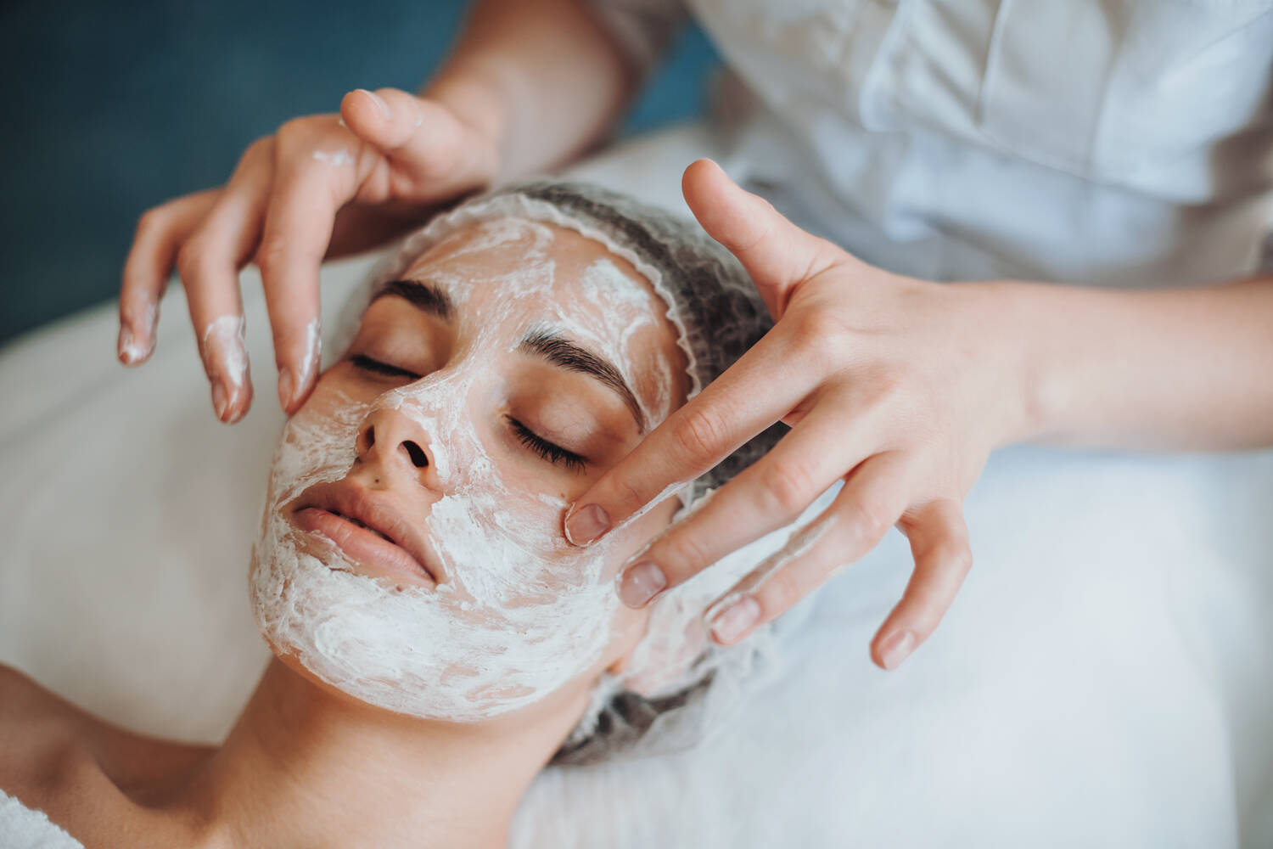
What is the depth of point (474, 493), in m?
0.52
